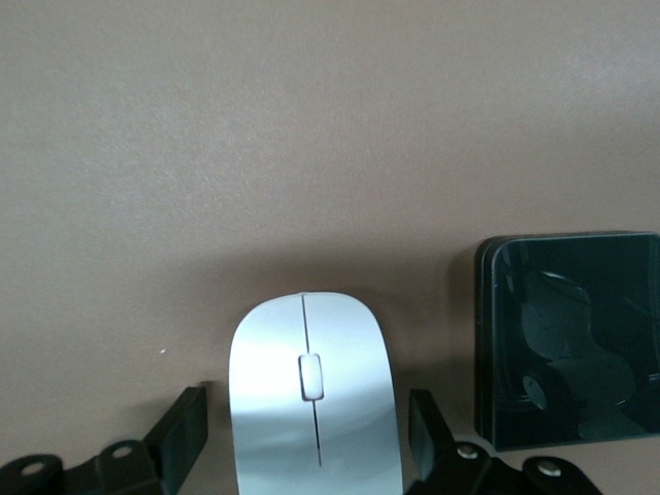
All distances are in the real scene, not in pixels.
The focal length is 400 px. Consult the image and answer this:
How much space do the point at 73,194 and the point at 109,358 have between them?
0.063 metres

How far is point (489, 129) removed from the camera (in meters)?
0.158

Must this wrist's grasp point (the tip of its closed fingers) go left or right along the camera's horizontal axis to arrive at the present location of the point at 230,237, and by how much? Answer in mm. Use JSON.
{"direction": "left", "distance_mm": 29}

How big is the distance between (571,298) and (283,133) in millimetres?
127

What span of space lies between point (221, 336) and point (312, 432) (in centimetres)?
5.0

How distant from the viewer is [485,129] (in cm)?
15.8

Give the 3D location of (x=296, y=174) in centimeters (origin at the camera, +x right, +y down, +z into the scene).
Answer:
(-1.4, -2.9, 15.2)

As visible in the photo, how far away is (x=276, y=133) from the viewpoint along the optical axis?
15.0 cm

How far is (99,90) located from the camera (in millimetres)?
142

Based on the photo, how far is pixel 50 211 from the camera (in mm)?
144

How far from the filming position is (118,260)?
148 millimetres

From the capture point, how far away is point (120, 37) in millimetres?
141

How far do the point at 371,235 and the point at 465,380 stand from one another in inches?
2.88

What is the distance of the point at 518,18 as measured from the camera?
0.155 meters

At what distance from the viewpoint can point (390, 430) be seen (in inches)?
5.59

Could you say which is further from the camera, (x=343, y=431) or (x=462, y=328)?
(x=462, y=328)

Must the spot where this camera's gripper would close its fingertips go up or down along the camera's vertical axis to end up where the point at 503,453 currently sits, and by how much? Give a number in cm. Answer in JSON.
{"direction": "down", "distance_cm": 2.4}

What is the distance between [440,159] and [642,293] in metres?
0.095

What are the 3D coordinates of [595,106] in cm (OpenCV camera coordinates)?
(10.7, -5.9, 16.1)

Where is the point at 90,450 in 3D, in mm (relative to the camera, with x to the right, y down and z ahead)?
(-94, 77, 153)

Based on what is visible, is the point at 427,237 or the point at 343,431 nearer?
the point at 343,431

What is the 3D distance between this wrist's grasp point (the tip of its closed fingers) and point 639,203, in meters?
0.163

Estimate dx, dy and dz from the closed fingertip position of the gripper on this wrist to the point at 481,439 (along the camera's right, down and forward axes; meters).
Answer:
(0.074, 0.018, 0.006)

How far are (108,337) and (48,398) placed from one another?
0.032m
